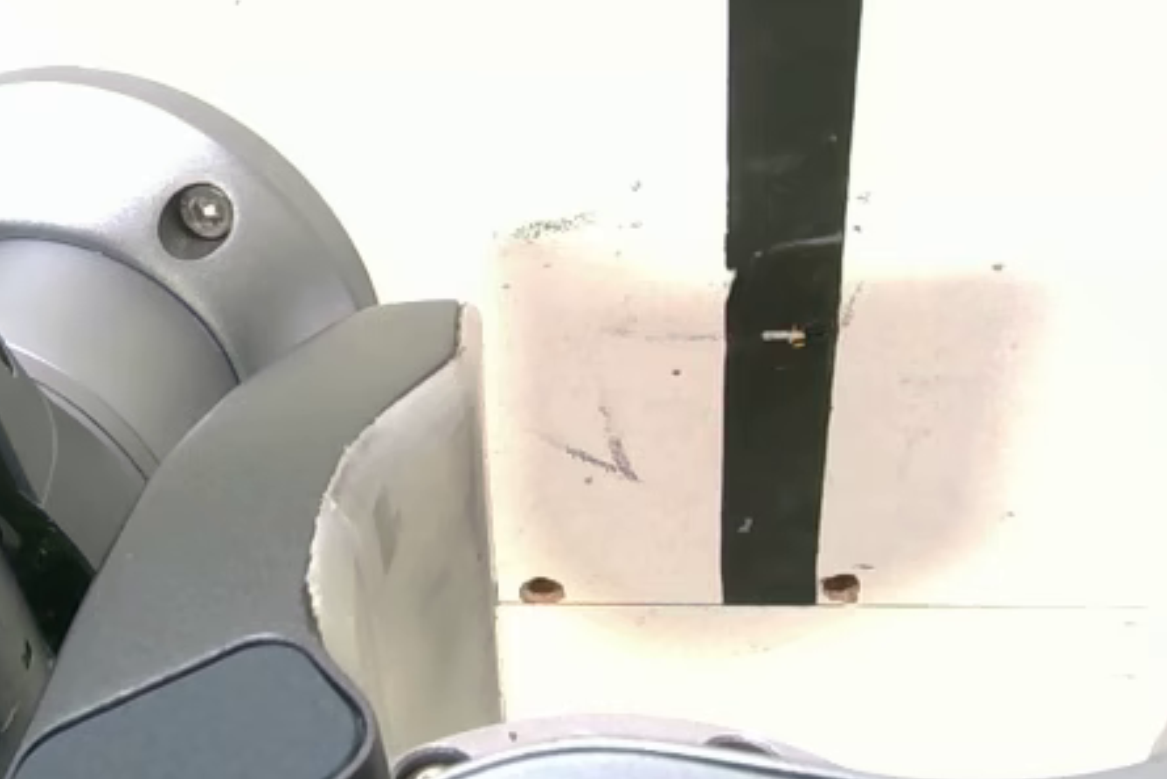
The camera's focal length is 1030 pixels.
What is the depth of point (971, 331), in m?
0.184
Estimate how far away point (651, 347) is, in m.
0.194
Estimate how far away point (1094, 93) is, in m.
0.158
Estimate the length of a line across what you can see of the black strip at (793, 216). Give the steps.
Real size: about 1.9 cm
Edge pixels: (731, 213), (843, 220)
Apparent size = sqrt((843 - 731)^2 + (220 - 213)^2) = 112 px
